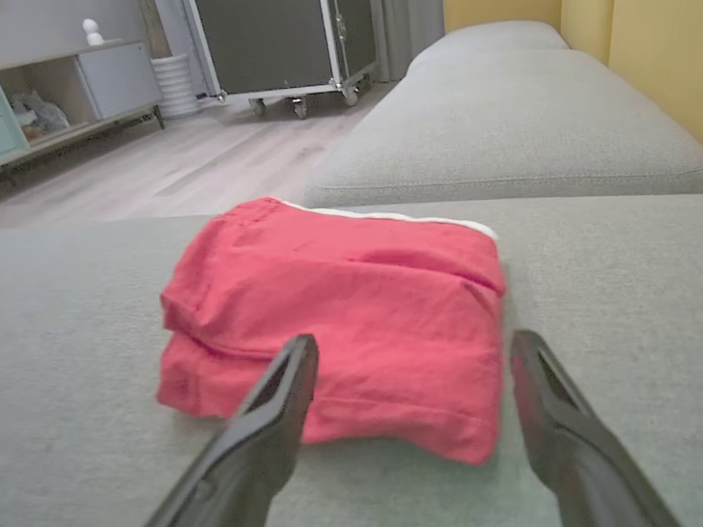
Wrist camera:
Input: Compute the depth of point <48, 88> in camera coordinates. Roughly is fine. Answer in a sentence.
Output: Point <48, 88> appears at a camera distance of 2.68 metres.
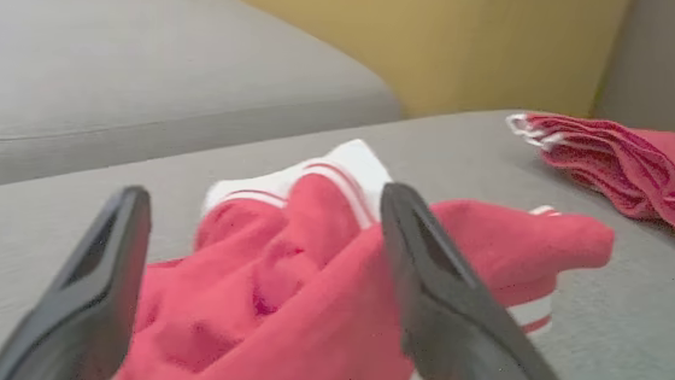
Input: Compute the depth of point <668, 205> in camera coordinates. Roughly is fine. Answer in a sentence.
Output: Point <668, 205> appears at a camera distance of 0.42 metres.
